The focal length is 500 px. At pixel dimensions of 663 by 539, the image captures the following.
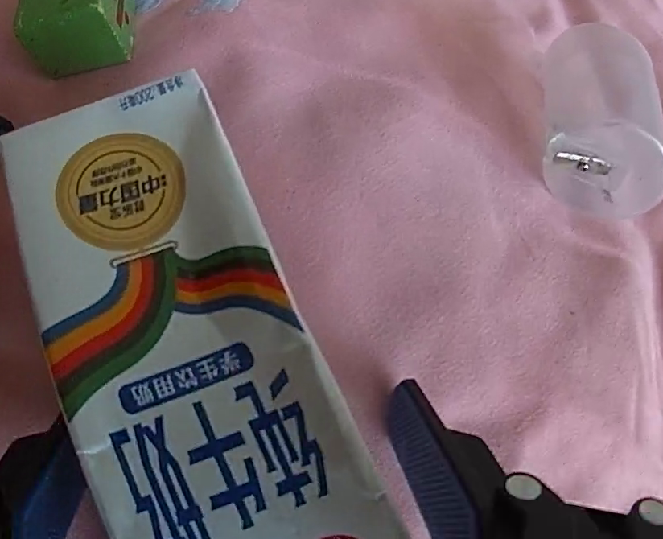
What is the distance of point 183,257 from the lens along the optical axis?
89 mm

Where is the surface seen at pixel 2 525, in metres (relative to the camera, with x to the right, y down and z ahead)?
(-0.053, 0.044, 0.060)

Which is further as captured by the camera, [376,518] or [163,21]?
[163,21]

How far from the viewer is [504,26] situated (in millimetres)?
194

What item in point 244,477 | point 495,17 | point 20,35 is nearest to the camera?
point 244,477

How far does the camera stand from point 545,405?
0.434 ft

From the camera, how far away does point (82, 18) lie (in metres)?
0.116

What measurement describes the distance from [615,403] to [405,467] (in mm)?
84

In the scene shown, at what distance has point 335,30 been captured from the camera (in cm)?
16.2

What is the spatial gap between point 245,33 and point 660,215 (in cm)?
18.1

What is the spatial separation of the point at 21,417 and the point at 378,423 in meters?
0.089

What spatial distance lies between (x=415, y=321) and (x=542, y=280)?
4.8cm

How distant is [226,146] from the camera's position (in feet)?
0.329

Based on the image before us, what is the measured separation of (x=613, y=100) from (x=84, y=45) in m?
0.168

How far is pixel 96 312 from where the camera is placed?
0.082 metres

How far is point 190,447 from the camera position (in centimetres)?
7.8

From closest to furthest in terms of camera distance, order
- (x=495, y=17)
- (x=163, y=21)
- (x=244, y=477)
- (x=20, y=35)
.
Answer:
(x=244, y=477)
(x=20, y=35)
(x=163, y=21)
(x=495, y=17)

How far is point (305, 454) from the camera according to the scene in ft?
0.270

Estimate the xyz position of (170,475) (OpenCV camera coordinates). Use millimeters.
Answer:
(-26, 35, 76)

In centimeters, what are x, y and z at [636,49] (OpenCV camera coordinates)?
(11.3, -7.6, 14.0)

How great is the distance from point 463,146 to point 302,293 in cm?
7.7

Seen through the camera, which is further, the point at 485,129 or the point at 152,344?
the point at 485,129

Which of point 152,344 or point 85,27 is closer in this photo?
point 152,344
